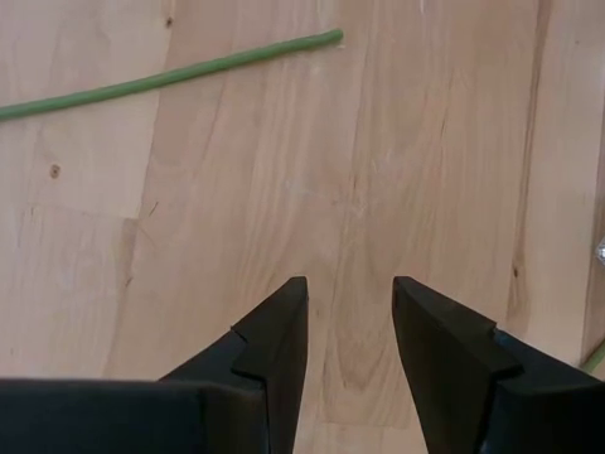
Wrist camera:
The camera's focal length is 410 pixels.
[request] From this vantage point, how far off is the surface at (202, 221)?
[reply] 18.9 cm
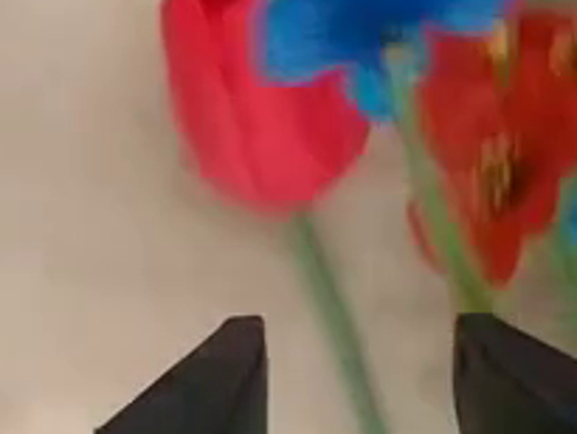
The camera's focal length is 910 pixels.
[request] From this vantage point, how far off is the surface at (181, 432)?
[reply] 7.2 cm
